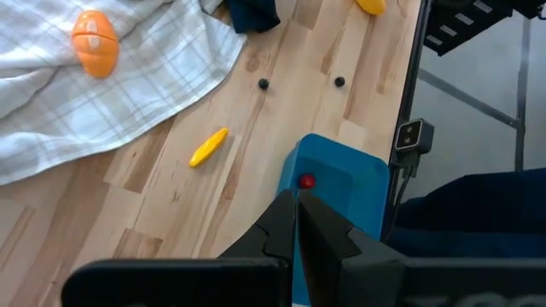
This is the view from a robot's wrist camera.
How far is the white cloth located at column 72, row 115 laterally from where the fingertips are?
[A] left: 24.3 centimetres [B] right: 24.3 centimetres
A

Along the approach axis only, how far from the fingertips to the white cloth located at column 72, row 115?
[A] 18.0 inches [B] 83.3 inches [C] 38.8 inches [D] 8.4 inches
D

